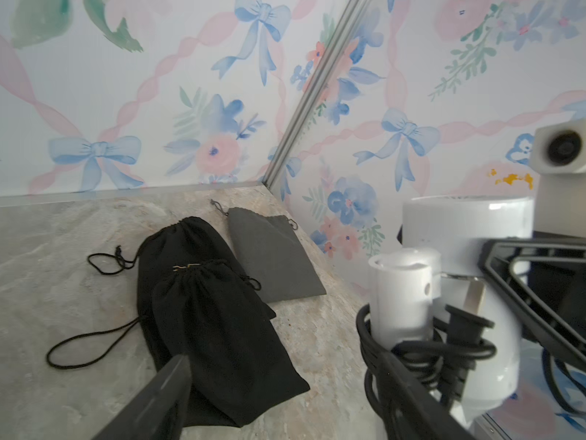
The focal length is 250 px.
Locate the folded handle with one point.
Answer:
(398, 296)

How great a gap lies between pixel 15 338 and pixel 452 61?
0.85 m

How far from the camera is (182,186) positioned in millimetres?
607

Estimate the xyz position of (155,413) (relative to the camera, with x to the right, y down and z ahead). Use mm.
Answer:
(-39, 51, 67)

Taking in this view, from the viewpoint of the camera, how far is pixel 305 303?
54.7 cm

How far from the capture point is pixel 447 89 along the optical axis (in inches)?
21.97

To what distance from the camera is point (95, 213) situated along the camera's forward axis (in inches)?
17.18

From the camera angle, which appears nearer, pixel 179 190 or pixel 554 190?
pixel 554 190

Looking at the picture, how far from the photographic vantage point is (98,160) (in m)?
0.46

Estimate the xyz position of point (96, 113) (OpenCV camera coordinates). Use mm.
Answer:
(-335, -170, 409)

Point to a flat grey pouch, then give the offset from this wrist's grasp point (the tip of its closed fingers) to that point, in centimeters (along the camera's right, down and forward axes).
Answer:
[273, 259], offset (-4.3, 3.3, 46.8)

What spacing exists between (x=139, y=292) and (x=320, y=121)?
632 mm

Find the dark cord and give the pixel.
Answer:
(429, 349)

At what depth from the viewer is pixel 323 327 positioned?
0.53 meters

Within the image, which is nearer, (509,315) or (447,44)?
(509,315)

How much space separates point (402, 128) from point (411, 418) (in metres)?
0.66

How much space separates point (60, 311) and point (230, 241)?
30.5cm

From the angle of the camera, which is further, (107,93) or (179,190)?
(179,190)

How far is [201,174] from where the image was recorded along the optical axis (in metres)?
0.66

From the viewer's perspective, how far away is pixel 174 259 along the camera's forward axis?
36.3 cm
